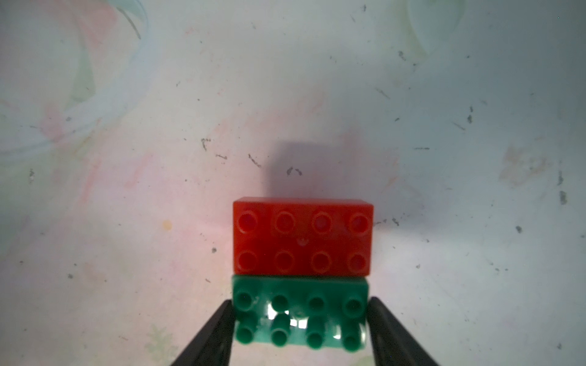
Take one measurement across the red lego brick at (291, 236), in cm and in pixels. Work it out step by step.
True span ≈ 5.6 cm
Edge pixels: (234, 235), (371, 239)
Apparent span = √((371 − 234)² + (239 − 235)²) = 137 px
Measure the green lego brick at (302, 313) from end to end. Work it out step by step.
True span ≈ 5.4 cm
Edge pixels: (235, 312), (365, 314)
Apparent span = √((365 − 235)² + (314 − 312)²) = 130 px
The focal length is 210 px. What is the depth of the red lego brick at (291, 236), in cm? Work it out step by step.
Depth = focal length × true span / apparent span = 210 × 5.6 / 137 = 8.6 cm
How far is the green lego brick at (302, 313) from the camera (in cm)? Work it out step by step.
Depth = focal length × true span / apparent span = 210 × 5.4 / 130 = 8.7 cm
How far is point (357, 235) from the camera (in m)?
0.081
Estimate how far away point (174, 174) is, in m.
0.128
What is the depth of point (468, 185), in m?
0.130
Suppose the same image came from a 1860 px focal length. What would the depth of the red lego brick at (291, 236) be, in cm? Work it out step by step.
Depth = focal length × true span / apparent span = 1860 × 5.6 / 137 = 76.0 cm
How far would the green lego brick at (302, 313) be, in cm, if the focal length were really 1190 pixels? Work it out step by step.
Depth = focal length × true span / apparent span = 1190 × 5.4 / 130 = 49.4 cm
